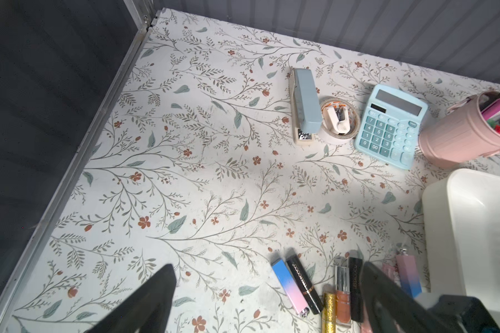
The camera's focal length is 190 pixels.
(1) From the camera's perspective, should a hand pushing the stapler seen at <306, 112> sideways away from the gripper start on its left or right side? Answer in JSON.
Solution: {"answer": "left"}
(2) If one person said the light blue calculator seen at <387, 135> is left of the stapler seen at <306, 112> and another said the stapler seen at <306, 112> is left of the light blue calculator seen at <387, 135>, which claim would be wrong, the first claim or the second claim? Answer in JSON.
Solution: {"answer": "the first claim"}
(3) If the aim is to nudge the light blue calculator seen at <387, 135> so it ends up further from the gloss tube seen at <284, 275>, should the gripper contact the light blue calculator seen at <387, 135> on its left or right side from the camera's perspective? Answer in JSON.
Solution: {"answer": "left"}
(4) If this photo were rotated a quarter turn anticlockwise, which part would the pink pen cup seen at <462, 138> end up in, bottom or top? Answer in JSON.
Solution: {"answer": "top"}
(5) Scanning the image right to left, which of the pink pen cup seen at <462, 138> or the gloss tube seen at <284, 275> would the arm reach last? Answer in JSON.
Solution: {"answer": "the gloss tube"}
